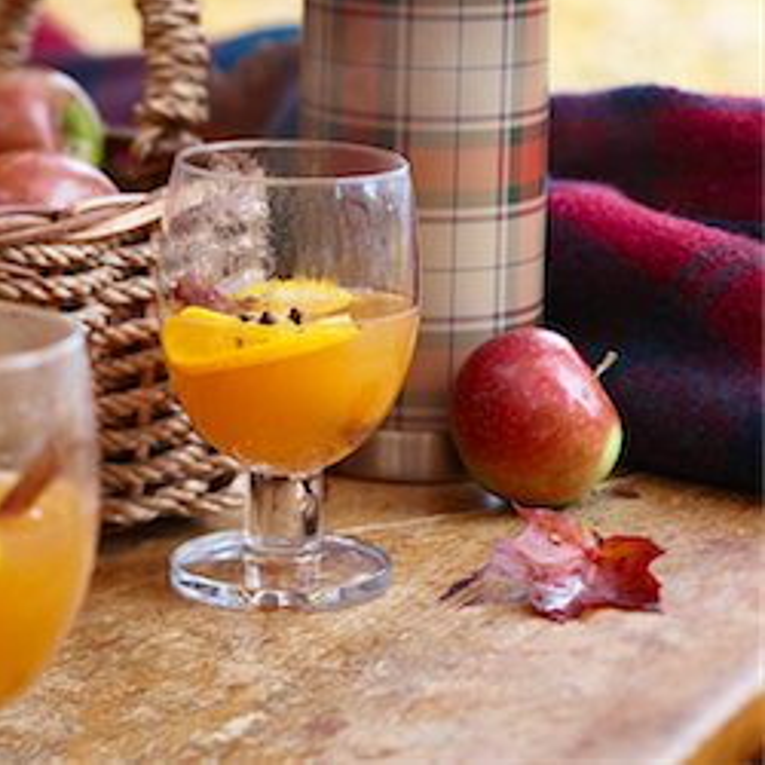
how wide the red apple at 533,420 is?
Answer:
0.2 feet.
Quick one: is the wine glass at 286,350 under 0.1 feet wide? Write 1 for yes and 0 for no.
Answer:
0
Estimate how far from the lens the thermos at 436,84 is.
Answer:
4.4 feet.
